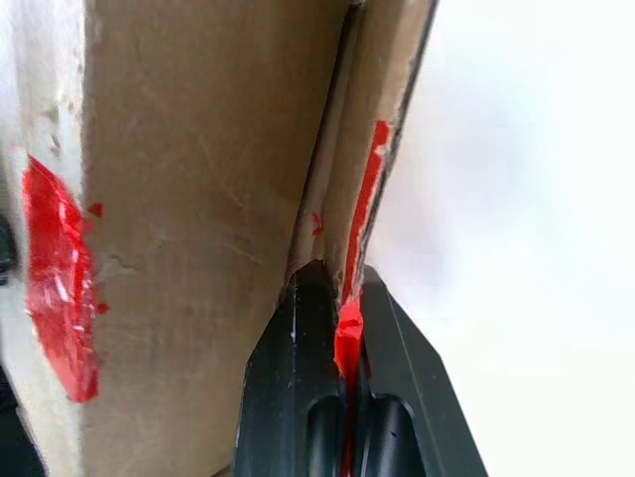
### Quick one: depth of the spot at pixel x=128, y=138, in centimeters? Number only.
6

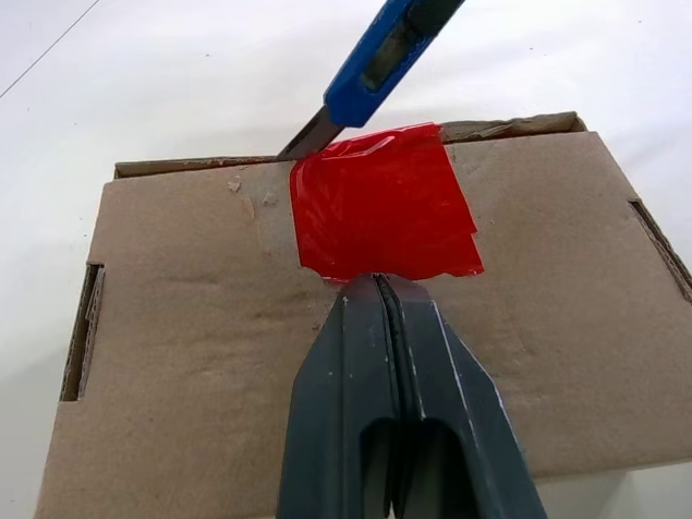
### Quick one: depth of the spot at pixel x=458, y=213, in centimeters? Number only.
11

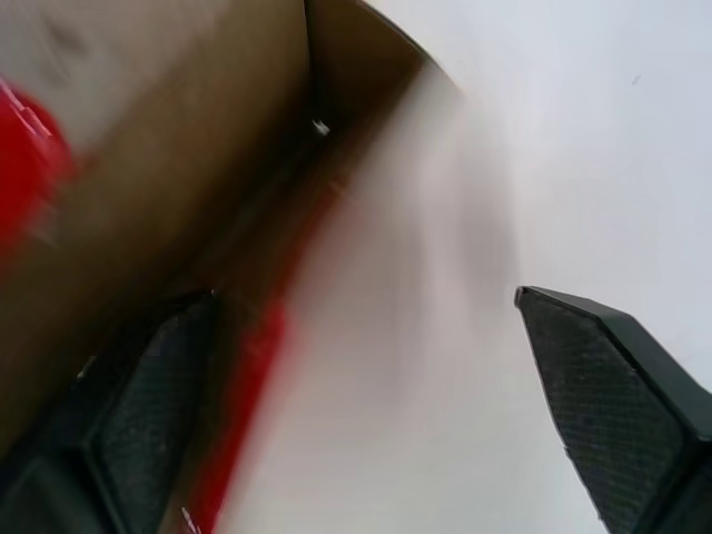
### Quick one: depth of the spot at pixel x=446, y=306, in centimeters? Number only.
12

